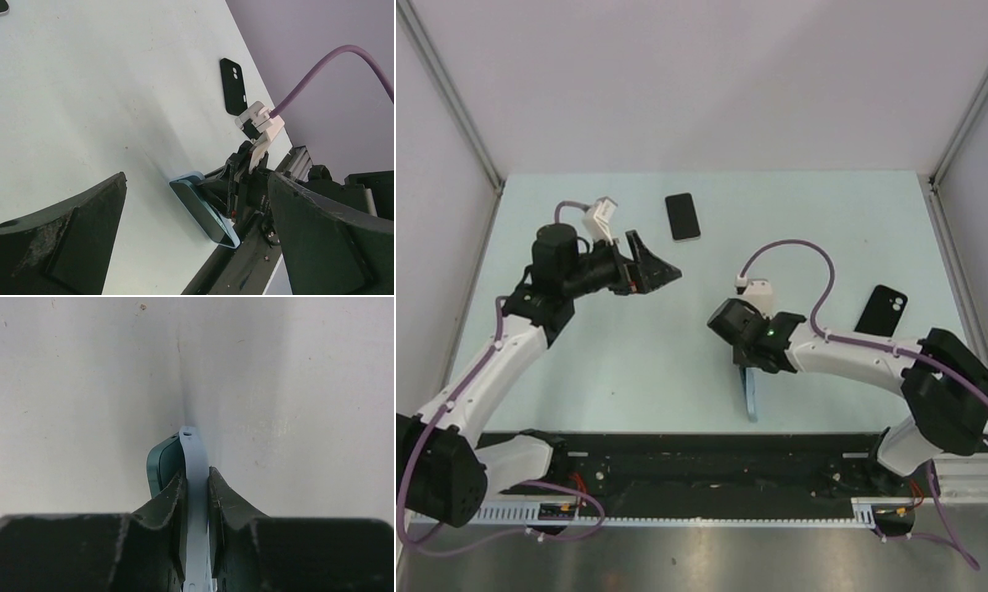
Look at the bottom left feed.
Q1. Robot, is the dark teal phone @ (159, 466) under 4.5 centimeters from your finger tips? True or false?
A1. True.

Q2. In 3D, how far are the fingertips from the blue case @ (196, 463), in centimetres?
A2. Approx. 1 centimeter.

